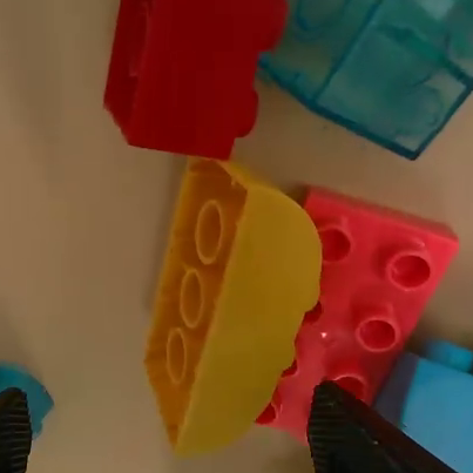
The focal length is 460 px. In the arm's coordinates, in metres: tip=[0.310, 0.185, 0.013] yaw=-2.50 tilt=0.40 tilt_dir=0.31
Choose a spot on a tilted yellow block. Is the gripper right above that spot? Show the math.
Tilted yellow block: pixel (242, 316)
Going straight down, the gripper lands at: (172, 407)
Error right in the picture ~ 0.014 m
Error up in the picture ~ 0.023 m
Picture right, in the arm's axes = (cos(yaw), sin(yaw)) = (cos(-2.50), sin(-2.50)) = (-0.801, -0.598)
Picture up, in the arm's axes = (-sin(yaw), cos(yaw)) = (0.598, -0.801)
Move = error right * picture right + error up * picture up = 0.014 * (-0.801, -0.598) + 0.023 * (0.598, -0.801) = (0.003, -0.027) m
Goal = tip + move = (0.310, 0.185) + (0.003, -0.027) = (0.313, 0.158) m
Length of the move = sqrt(0.003**2 + (-0.027)**2) = 0.027 m
Lined up (within 0.02 m)? 0.027 >= 0.02, so no
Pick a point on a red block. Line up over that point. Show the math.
Red block: pixel (200, 59)
Going straight down, the gripper lands at: (172, 407)
Error right in the picture ~ 0.004 m
Error up in the picture ~ 0.068 m
Picture right, in the arm's axes = (cos(yaw), sin(yaw)) = (cos(-2.50), sin(-2.50)) = (-0.801, -0.598)
Picture up, in the arm's axes = (-sin(yaw), cos(yaw)) = (0.598, -0.801)
Move = error right * picture right + error up * picture up = 0.004 * (-0.801, -0.598) + 0.068 * (0.598, -0.801) = (0.037, -0.057) m
Goal = tip + move = (0.310, 0.185) + (0.037, -0.057) = (0.347, 0.128) m
Length of the move = sqrt(0.037**2 + (-0.057)**2) = 0.068 m
Lined up already (within 0.02 m)? 0.068 >= 0.02, so no
